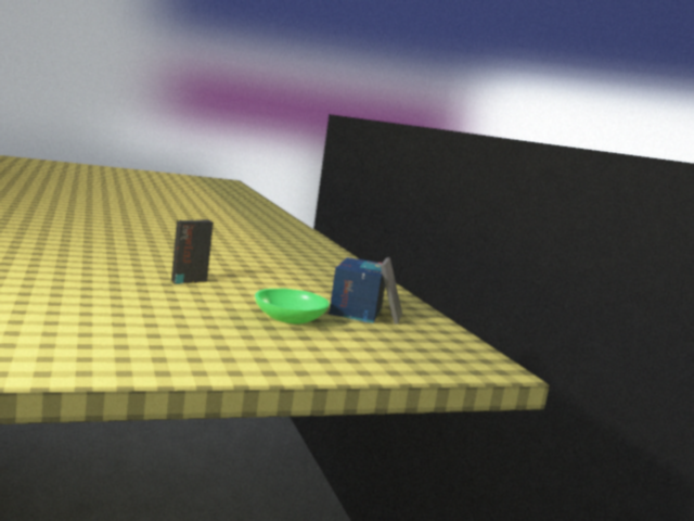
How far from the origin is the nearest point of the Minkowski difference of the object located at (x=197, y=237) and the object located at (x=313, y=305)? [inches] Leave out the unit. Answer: 5
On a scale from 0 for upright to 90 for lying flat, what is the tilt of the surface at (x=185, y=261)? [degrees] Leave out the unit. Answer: 0
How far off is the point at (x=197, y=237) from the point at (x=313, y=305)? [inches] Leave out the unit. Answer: 7
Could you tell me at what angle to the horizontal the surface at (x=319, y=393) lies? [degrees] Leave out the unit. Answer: 87
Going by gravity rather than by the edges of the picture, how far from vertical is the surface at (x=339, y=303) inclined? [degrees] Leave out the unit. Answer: 0
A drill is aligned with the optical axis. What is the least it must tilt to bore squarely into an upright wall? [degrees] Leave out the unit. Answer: 12
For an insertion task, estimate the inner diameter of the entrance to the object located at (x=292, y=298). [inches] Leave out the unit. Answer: 3
